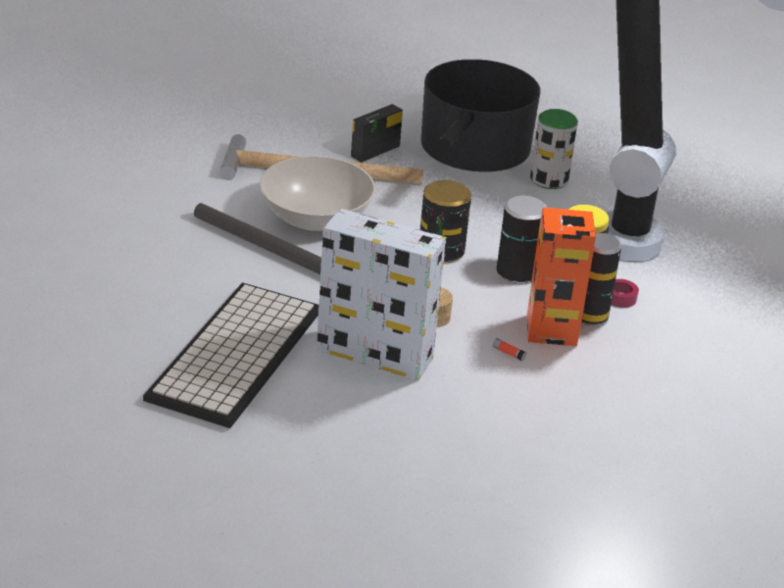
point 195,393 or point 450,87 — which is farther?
point 450,87

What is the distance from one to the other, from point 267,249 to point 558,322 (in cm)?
47.4

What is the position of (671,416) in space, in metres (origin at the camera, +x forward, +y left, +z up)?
(2.183, -0.386, -0.168)

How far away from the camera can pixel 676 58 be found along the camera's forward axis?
10.244 ft

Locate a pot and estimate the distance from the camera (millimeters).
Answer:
(475, 129), 2651 millimeters

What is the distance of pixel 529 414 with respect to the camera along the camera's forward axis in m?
2.164

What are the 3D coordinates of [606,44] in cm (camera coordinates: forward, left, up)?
(315.1, -42.6, 49.6)

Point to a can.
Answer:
[554,148]

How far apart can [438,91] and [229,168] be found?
424mm

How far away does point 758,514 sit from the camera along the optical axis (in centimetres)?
202.7

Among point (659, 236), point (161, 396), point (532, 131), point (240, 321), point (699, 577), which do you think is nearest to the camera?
point (699, 577)

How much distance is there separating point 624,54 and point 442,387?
57.6cm

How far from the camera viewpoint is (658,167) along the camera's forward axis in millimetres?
2399

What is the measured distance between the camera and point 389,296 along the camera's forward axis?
214.9 centimetres

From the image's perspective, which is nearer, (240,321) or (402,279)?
(402,279)

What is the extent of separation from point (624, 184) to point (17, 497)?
1040 mm

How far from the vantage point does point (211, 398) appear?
211.6 cm

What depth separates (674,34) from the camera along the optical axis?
10.539 feet

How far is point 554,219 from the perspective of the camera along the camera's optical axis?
222.5 centimetres
